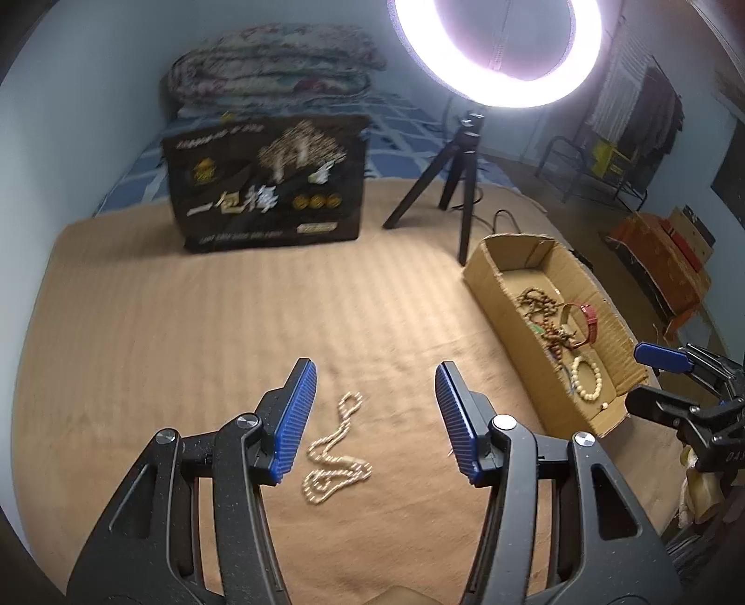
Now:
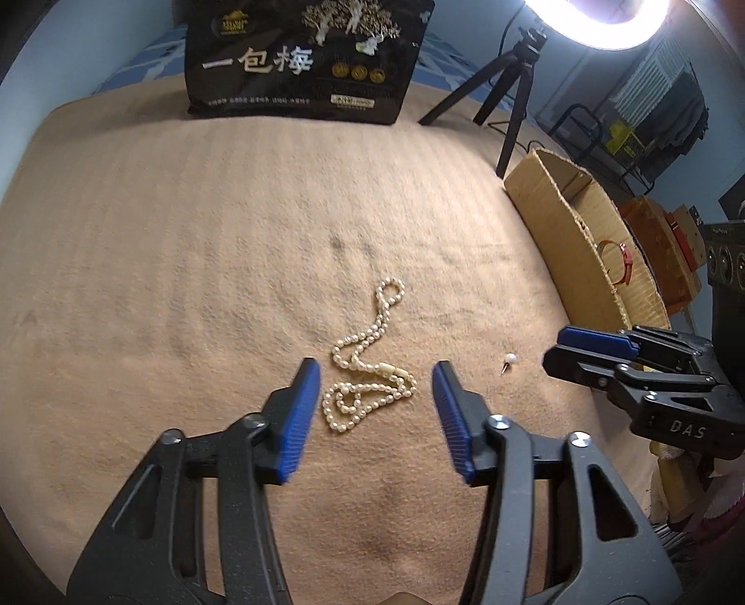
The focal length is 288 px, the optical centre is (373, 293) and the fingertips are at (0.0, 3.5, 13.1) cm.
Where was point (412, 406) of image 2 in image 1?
[370, 484]
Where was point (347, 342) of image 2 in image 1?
[319, 442]
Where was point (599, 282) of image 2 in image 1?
[544, 362]
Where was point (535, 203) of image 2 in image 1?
[487, 293]
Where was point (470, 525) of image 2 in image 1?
[427, 570]
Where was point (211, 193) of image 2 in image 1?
[211, 332]
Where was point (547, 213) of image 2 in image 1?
[496, 302]
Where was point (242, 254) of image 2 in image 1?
[240, 382]
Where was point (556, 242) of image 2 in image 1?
[507, 327]
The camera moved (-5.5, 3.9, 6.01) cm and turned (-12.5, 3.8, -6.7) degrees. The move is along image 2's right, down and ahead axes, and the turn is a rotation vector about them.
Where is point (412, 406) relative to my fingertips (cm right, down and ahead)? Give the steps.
In image 1: (370, 484)
Lens distortion: too large to triangulate
Estimated depth: about 15.9 cm
Right of the camera: about 2.3 cm
Down from the camera: about 6.7 cm
From the fingertips = (right, down, depth) - fingertips = (2.3, 6.7, 15.9) - (0.0, 3.5, 13.1) = (2.3, 3.2, 2.8) cm
Between the fingers? no
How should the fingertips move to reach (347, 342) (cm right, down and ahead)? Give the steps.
In image 1: (319, 442)
Lens distortion: too large to triangulate
Estimated depth: about 16.4 cm
Right of the camera = (x - centre x) * depth / focal length = (347 - 373) * 16.4 / 288 = -1.5 cm
Down from the camera = (y - centre y) * depth / focal length = (342 - 293) * 16.4 / 288 = 2.8 cm
From the fingertips = (right, down, depth) - fingertips = (-1.5, 2.8, 16.4) - (0.0, 3.5, 13.1) = (-1.5, -0.7, 3.3) cm
Between the fingers? no
